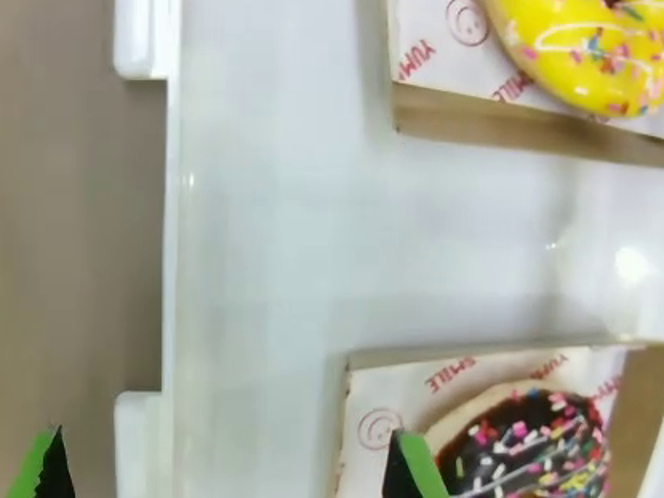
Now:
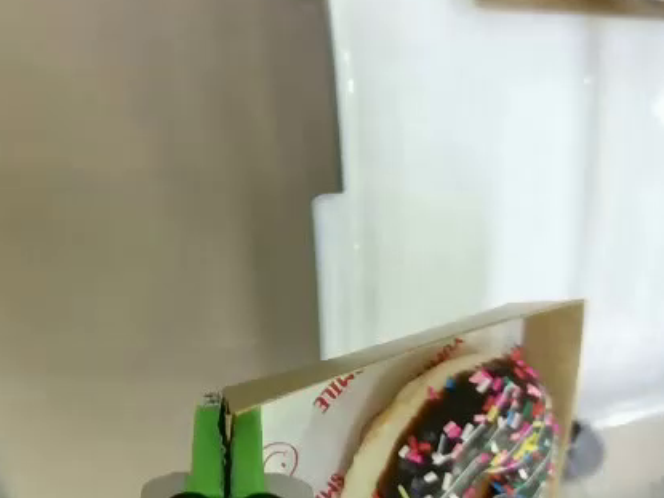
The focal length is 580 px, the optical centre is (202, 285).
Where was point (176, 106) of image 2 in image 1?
out of view
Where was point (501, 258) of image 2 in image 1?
hidden
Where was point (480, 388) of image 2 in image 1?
moved
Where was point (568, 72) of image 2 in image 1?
[526, 237]
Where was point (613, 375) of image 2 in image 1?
out of view
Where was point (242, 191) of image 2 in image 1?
[34, 364]
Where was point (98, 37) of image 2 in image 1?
out of view
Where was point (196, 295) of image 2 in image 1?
out of view
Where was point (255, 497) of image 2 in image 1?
on the gripper
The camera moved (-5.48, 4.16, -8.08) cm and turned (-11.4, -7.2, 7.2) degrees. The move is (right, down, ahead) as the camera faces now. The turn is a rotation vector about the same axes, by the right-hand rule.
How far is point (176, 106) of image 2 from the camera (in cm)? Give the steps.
Match in image 1: out of view, so can't triangulate
Depth by eye ≈ 27.8 cm
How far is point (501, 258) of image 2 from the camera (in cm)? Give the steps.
Match in image 1: hidden, so can't triangulate
Depth by eye ≈ 29.7 cm
